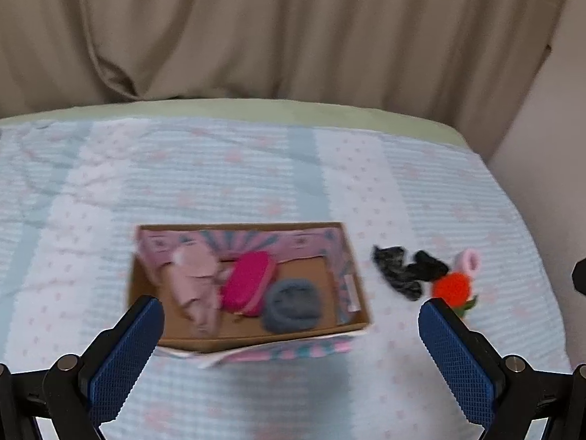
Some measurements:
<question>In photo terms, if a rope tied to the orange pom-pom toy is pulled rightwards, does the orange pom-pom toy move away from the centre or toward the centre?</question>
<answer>Away from the centre</answer>
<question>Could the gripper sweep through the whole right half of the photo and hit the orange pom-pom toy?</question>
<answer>Yes</answer>
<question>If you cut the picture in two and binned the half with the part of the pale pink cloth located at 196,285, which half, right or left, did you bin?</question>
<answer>Left</answer>
